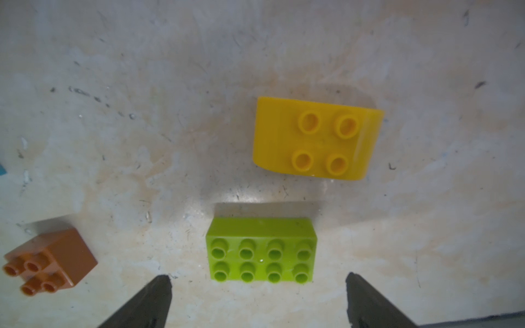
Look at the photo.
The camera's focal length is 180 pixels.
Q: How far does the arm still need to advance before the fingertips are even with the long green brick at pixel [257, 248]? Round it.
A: 1 cm
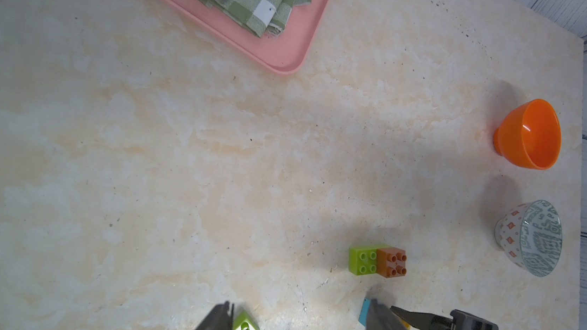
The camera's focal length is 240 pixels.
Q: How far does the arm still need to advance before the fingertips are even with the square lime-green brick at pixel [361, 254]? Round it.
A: 17 cm
